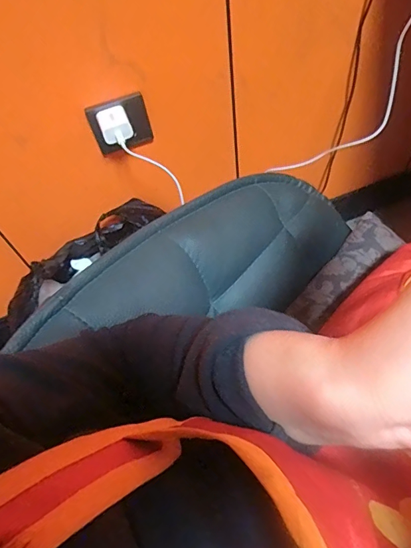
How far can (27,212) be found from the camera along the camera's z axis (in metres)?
0.82

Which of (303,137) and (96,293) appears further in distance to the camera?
(303,137)

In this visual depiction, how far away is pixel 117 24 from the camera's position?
0.54 meters

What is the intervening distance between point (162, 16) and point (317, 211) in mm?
318

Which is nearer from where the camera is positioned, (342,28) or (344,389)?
(344,389)

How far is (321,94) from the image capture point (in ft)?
2.38

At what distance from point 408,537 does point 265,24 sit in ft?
2.03

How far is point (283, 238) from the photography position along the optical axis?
0.48 meters

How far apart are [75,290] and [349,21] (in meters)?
0.57

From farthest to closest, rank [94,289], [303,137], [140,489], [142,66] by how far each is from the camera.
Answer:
[303,137]
[142,66]
[94,289]
[140,489]

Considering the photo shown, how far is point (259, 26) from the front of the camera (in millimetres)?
600

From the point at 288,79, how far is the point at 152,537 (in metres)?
0.69

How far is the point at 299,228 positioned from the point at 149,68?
0.32 meters

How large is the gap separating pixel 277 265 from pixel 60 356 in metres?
0.28

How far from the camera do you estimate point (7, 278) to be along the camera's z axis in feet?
2.35

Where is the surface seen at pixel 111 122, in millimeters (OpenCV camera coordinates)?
(-125, -203, 597)

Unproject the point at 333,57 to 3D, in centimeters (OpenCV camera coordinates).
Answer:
(20.0, -33.6, 68.0)

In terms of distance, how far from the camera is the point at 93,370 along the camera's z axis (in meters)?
0.26

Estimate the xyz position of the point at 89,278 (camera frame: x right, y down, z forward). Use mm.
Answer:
(-92, 4, 358)

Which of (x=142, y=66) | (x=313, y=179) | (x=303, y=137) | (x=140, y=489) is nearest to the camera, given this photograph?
(x=140, y=489)

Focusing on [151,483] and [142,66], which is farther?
[142,66]

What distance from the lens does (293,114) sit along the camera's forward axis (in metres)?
0.75

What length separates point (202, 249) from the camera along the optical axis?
1.354 feet
